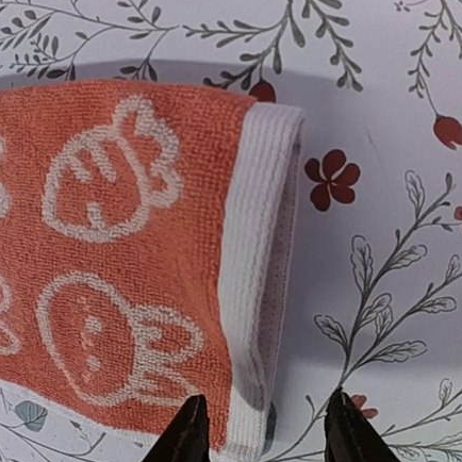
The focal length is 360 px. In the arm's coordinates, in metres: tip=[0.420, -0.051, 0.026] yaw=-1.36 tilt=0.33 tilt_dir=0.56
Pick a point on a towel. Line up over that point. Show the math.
Towel: at (105, 220)
Going straight down, the gripper lands at: (271, 389)
Gap right in the image ≈ -0.051 m
Gap up in the image ≈ 0.053 m
Image right, in the arm's axes = (cos(yaw), sin(yaw)) = (cos(-1.36), sin(-1.36)) = (0.209, -0.978)
Image up, in the arm's axes = (-sin(yaw), cos(yaw)) = (0.978, 0.209)
Move = gap right × image right + gap up × image up = -0.051 × (0.209, -0.978) + 0.053 × (0.978, 0.209) = (0.041, 0.061) m
Target = tip + move = (0.420, -0.051) + (0.041, 0.061) = (0.461, 0.010) m
Length of the move = √(0.041² + 0.061²) = 0.073 m
Lined up before moving (within 0.02 m)? 0.073 ≥ 0.02, so no
